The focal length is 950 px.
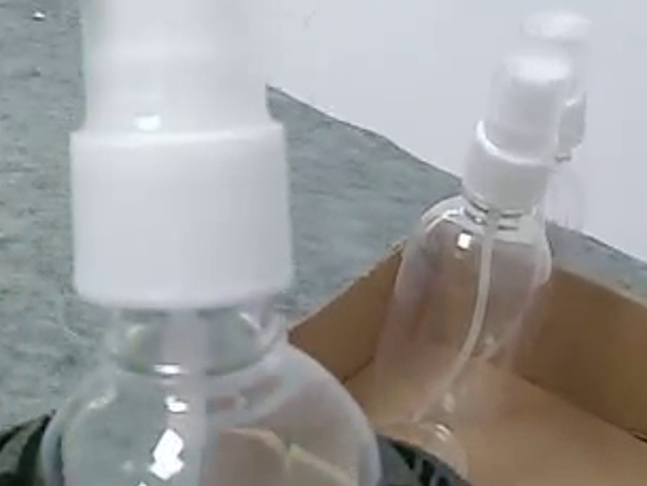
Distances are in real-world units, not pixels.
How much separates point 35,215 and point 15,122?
99 mm

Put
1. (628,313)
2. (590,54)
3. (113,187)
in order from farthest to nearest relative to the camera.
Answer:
(590,54), (628,313), (113,187)

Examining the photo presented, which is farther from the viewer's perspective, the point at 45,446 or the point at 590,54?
the point at 590,54

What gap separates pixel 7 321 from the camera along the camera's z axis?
366mm

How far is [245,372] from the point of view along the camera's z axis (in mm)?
106

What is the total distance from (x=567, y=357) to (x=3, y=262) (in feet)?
0.775

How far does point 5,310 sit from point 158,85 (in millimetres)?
300

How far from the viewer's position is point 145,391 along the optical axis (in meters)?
0.106

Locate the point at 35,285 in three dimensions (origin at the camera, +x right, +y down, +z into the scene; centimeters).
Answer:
(-12.0, 1.8, 38.8)

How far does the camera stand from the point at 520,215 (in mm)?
317

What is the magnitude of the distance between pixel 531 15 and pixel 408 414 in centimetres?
26.3

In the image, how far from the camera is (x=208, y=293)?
0.100 metres

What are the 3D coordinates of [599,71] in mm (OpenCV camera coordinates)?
(146, -91, 528)

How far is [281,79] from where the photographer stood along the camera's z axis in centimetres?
64.6

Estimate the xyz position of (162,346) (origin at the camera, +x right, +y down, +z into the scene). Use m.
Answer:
(-0.018, 0.011, 0.104)

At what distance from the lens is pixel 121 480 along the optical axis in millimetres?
107

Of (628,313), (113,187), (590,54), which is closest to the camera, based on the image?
(113,187)

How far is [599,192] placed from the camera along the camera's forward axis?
54.7 cm

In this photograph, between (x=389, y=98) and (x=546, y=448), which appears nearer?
(x=546, y=448)

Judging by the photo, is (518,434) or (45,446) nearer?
(45,446)

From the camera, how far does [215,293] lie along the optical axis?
100 mm

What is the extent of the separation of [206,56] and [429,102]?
502 mm

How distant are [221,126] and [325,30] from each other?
53.5 cm
